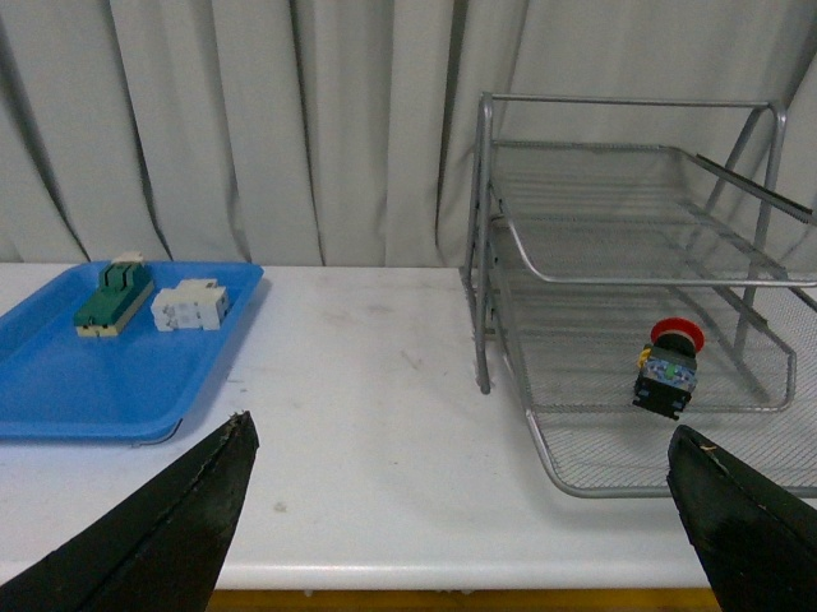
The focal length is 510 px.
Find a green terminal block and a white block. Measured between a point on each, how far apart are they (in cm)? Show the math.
Green terminal block: at (112, 297), depth ≈ 59.5 cm
White block: at (189, 305), depth ≈ 56.9 cm
Offset across the image ≈ 10.3 cm
Depth offset = 59.5 − 56.9 = 2.6 cm
Straight-line distance = √(offset across the image² + depth offset²) = √(10.3² + 2.6²) = 10.6 cm
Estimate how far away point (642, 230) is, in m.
0.681
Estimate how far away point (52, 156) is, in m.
0.640
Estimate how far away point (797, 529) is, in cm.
7.1
